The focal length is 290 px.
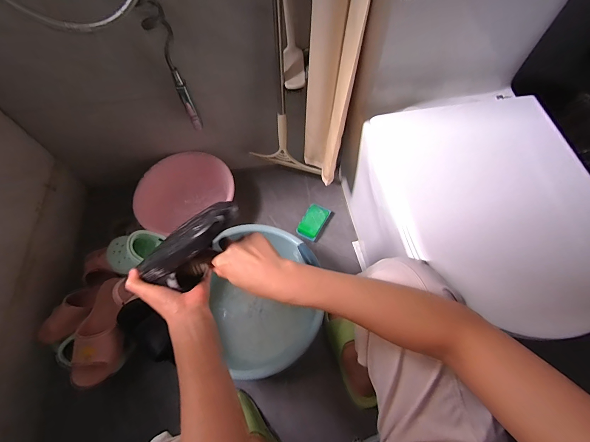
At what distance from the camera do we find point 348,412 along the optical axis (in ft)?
2.420

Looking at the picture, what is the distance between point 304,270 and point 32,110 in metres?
0.893

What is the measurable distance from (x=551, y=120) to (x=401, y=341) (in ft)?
1.831

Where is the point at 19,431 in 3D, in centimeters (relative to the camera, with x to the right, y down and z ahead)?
(-61.7, 47.2, 66.0)

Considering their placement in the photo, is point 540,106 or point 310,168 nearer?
point 540,106

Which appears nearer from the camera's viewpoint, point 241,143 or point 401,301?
point 401,301

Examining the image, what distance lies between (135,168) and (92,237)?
0.281m

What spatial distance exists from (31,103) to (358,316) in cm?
96.3

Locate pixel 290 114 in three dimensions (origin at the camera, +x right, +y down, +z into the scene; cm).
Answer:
(-1.2, -28.8, 79.3)

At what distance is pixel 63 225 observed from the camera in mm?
904

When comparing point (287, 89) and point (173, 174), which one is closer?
point (287, 89)

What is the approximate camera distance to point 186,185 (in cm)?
101.7

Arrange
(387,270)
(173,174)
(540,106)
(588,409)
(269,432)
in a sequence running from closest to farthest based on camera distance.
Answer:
(588,409), (387,270), (540,106), (269,432), (173,174)

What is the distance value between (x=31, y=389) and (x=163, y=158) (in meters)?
0.707

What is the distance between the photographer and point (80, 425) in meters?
0.728

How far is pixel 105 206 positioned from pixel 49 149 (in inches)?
9.06

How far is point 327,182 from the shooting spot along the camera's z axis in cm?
82.3

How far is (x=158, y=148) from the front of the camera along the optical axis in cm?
96.7

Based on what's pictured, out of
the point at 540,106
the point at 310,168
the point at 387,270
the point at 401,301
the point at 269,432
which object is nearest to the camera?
the point at 401,301

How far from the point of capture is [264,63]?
77.6cm

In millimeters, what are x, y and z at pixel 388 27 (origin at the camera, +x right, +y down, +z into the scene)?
(174, -362, 550)

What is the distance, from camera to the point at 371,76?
63.8cm

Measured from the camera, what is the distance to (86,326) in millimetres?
714
